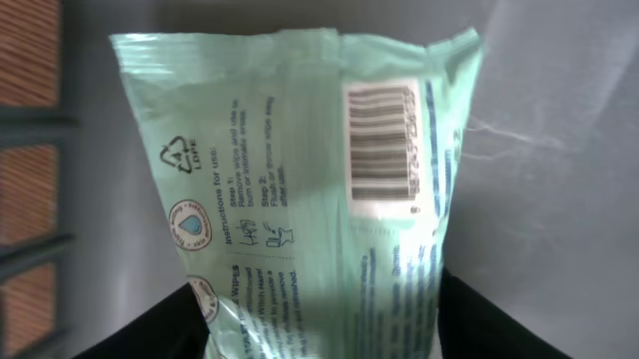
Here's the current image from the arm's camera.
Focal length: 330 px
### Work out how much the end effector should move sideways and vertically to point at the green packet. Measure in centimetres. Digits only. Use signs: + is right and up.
[+0.1, +3.4]

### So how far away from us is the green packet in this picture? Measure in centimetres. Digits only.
7.4

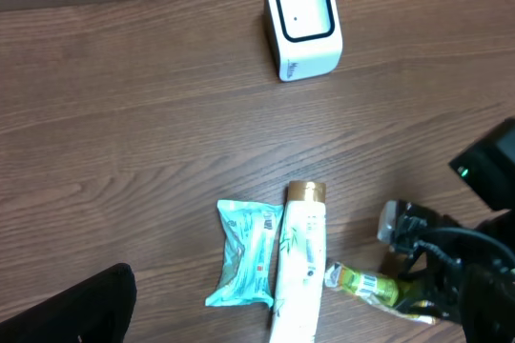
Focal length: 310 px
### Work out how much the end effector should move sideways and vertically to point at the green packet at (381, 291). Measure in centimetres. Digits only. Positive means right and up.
[+10.3, -20.8]

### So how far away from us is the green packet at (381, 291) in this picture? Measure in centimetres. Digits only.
35.7

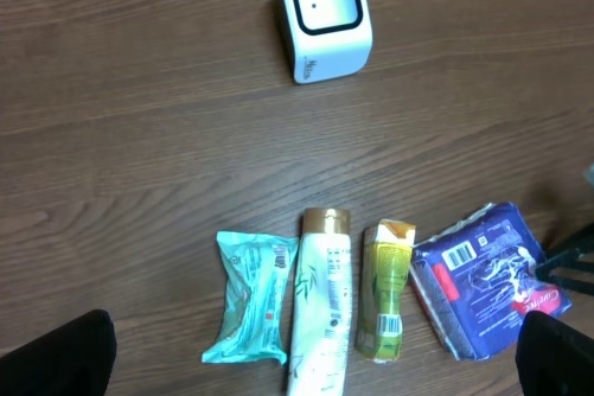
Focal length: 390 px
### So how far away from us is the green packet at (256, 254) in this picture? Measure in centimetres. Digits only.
38.5

